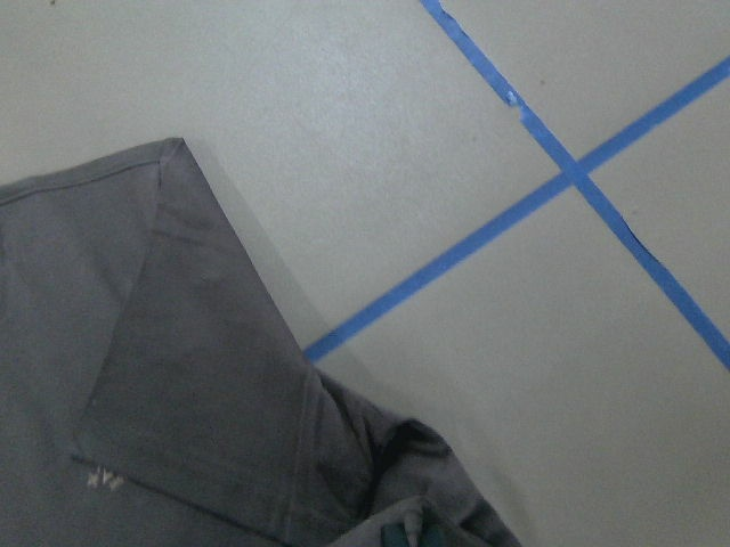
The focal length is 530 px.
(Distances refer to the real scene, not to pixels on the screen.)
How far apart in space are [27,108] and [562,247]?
370mm

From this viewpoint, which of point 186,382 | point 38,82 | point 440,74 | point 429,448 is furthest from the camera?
point 38,82

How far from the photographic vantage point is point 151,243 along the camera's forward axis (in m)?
0.33

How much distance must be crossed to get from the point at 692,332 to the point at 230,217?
273 mm

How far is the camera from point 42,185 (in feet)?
1.15

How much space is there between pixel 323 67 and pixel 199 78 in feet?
0.28

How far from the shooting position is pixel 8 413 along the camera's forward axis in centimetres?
31.7

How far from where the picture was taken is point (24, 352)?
0.33m

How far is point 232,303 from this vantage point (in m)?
0.32

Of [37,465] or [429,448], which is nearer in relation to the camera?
[429,448]

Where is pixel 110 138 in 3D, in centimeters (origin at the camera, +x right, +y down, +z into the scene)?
(-17.3, -9.0, 35.5)

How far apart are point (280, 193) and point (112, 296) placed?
0.399 ft

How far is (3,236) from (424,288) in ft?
0.91

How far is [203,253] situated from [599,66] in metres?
0.27

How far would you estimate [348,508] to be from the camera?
274mm

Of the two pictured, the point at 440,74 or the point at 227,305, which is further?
the point at 440,74

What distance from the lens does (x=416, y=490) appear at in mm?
261

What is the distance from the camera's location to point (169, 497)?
0.29 metres

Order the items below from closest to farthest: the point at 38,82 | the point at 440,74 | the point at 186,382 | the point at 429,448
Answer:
the point at 429,448 → the point at 186,382 → the point at 440,74 → the point at 38,82

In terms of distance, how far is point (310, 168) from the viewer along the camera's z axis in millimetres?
332

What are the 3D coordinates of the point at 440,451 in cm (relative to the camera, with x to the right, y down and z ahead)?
(3.8, 9.2, 27.1)

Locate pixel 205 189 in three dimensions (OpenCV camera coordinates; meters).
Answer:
(-0.101, -0.052, 0.333)

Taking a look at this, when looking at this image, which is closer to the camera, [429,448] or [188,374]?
[429,448]
